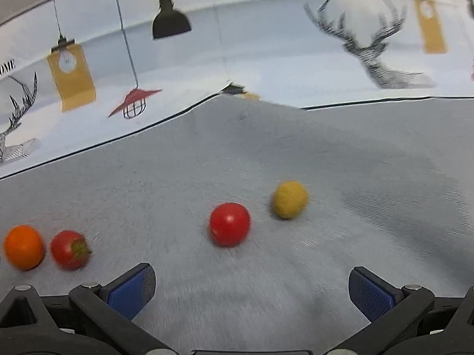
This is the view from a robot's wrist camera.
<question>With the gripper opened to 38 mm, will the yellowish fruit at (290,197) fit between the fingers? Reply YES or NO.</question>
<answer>YES</answer>
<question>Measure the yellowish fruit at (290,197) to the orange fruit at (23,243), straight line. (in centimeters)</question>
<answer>approx. 21.0 cm</answer>
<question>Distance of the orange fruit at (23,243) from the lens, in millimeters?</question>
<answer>approx. 188 mm</answer>
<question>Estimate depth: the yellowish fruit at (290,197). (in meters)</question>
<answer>approx. 0.219 m</answer>
